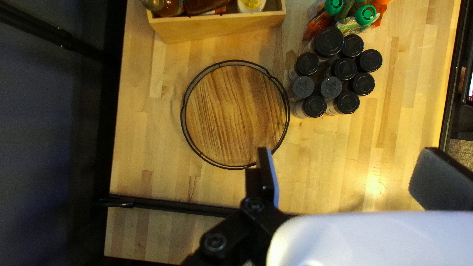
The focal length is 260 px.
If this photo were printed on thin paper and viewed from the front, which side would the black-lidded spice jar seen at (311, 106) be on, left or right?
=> right
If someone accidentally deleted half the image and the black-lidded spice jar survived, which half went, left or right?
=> left
